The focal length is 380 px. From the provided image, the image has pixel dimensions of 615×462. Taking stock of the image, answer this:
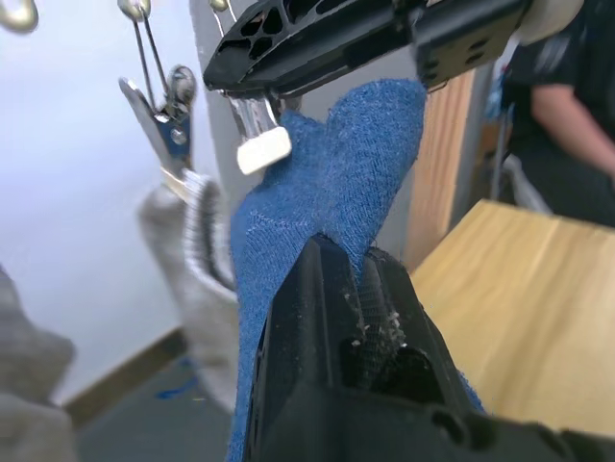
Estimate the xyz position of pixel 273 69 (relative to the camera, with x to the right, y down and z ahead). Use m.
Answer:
(-0.011, -0.056, 0.132)

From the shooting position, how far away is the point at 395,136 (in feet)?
0.312

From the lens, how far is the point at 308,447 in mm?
44

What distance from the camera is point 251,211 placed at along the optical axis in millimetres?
134

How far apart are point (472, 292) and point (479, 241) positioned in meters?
0.106

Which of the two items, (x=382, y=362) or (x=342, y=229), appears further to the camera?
(x=342, y=229)

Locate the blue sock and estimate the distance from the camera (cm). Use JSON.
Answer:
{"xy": [327, 213], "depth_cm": 9.4}

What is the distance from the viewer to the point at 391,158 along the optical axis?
9.4cm

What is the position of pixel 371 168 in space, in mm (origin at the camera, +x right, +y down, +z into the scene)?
(16, -15, 92)

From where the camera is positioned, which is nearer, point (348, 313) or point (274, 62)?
point (348, 313)

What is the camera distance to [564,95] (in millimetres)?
846

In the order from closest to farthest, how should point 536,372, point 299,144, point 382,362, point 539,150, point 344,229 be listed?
point 382,362
point 344,229
point 299,144
point 536,372
point 539,150

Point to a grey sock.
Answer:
[29,386]

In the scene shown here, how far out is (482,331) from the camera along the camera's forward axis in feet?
1.226

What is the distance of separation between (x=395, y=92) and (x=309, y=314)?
2.57 inches

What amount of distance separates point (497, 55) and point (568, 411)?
0.303 metres

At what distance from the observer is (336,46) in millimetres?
121

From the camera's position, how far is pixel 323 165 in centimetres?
11.3

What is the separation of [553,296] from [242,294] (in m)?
0.398
